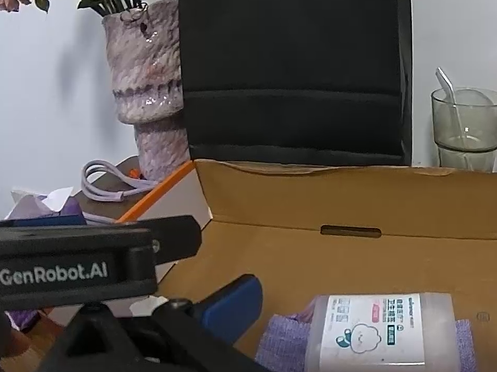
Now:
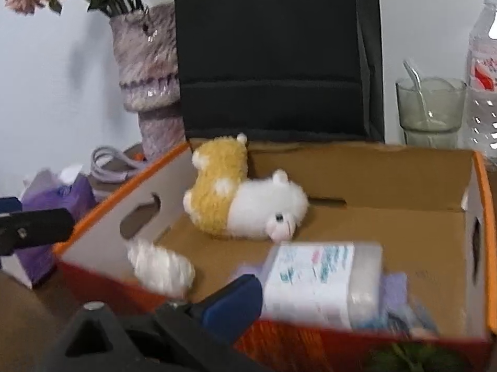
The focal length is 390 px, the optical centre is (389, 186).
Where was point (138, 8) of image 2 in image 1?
[135, 5]
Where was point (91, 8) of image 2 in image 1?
[82, 5]
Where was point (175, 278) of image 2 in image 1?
hidden
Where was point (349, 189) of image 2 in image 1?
[386, 217]
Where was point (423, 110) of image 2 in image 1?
[458, 125]
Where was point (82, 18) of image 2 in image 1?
[72, 17]
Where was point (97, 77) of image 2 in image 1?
[89, 83]
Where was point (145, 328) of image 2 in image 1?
on the gripper
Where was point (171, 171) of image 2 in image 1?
[177, 196]
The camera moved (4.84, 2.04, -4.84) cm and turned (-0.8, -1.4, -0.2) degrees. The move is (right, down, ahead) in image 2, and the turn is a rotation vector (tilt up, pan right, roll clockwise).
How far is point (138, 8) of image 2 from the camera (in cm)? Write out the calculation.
In image 1: (135, 5)
Lens distortion: too large to triangulate
Depth ≈ 41.1 cm
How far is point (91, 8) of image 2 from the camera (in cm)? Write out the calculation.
In image 1: (82, 5)
Lens distortion: too large to triangulate
Depth ≈ 39.5 cm
